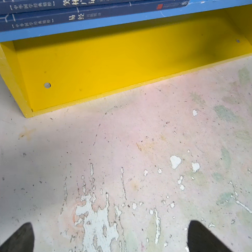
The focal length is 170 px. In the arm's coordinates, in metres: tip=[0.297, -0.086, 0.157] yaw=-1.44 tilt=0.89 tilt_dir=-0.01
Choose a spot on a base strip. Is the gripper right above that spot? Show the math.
Base strip: at (123, 67)
Where the gripper would land: (88, 218)
Gap right in the image ≈ 0.051 m
Gap up in the image ≈ 0.227 m
Image right, in the arm's axes = (cos(yaw), sin(yaw)) = (cos(-1.44), sin(-1.44)) = (0.130, -0.991)
Image up, in the arm's axes = (-sin(yaw), cos(yaw)) = (0.991, 0.130)
Move = gap right * image right + gap up * image up = 0.051 * (0.130, -0.991) + 0.227 * (0.991, 0.130) = (0.232, -0.021) m
Target = tip + move = (0.297, -0.086) + (0.232, -0.021) = (0.529, -0.107) m
Distance to move = sqrt(0.232^2 + (-0.021)^2) = 0.233 m
Lined up (within 0.02 m)? 0.233 >= 0.02, so no
